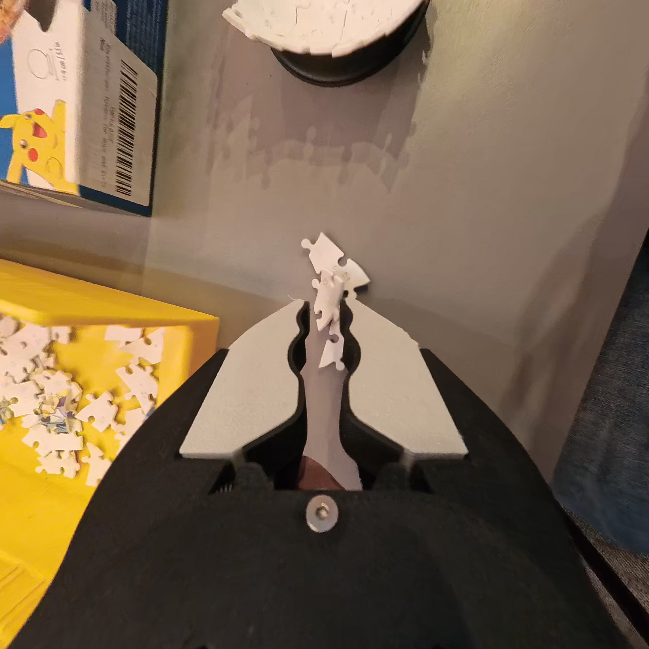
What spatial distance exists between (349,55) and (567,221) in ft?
0.461

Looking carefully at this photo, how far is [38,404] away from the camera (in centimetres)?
21.8

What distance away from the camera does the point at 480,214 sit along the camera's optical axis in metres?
0.146

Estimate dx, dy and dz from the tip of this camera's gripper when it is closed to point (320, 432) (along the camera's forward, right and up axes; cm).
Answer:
(4.2, -0.3, -8.3)

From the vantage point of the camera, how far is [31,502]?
0.226 meters

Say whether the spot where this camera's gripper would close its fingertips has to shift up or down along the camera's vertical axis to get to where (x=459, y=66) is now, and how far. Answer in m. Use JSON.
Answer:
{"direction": "up", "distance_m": 0.121}

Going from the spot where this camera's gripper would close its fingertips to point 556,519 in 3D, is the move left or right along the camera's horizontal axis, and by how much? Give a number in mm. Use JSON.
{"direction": "right", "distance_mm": 44}

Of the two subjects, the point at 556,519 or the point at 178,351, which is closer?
the point at 556,519

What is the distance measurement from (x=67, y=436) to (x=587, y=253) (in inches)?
14.77

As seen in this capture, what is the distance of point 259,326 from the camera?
0.105 m

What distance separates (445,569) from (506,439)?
0.035 metres

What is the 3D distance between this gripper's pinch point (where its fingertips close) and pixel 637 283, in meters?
0.166

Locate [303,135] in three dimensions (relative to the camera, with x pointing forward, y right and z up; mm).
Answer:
(159, -12, 110)

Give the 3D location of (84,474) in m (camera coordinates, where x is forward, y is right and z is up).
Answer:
(0.229, -0.202, -0.126)

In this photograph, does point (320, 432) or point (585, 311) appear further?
point (320, 432)

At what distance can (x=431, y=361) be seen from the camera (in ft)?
0.289

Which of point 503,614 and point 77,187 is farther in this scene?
point 77,187

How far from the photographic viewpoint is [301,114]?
157mm

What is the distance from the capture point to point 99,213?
7.64 inches

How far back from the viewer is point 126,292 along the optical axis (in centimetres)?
19.2

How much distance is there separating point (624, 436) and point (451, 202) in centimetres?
16.4

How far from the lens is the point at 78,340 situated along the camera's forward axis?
0.209 metres

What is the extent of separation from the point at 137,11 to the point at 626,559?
144.9 centimetres

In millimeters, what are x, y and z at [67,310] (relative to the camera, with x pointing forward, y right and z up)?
(95, -89, 5)

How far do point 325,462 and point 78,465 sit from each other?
0.210 m
